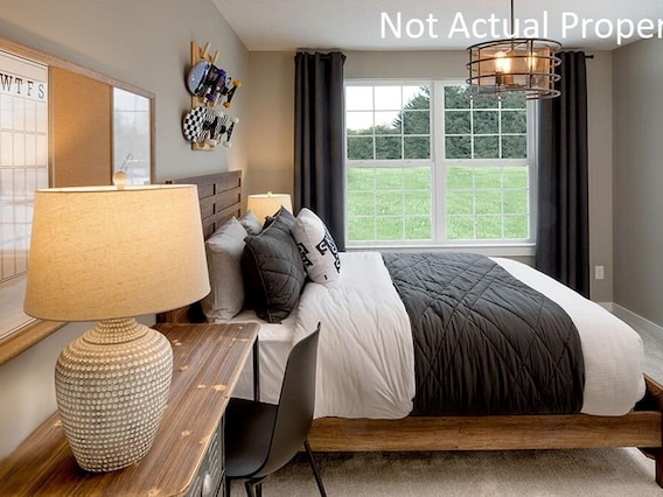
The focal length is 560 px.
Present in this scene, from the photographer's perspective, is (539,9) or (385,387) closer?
(385,387)

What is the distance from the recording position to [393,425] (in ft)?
7.82

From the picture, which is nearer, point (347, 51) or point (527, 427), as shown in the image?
point (527, 427)

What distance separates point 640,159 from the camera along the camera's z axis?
467 cm

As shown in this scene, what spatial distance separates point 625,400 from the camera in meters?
2.32

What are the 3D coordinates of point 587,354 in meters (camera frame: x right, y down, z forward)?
(1.06, 0.44, 2.34)

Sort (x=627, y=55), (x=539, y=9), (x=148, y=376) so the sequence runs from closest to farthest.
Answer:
(x=148, y=376)
(x=539, y=9)
(x=627, y=55)

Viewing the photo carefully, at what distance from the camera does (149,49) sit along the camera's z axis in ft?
7.70

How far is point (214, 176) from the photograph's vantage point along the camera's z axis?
3.36 metres

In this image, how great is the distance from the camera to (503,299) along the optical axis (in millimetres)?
2664

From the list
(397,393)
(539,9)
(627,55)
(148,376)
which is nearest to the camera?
(148,376)

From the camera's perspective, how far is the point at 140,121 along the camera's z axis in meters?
2.15

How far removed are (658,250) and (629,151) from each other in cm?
92

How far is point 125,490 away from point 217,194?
2571 mm

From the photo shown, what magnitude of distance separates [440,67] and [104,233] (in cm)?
450

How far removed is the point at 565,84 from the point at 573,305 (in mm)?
2974

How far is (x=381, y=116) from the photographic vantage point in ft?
17.0

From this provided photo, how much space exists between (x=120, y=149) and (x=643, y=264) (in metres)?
4.35

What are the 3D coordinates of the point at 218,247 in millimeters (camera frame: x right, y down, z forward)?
(-511, -3, 2556)

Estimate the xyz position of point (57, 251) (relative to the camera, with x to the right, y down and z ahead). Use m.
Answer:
(-0.50, 0.01, 1.02)

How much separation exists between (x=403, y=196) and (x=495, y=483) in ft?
10.6

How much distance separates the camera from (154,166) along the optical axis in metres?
2.33

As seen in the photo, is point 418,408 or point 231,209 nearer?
point 418,408
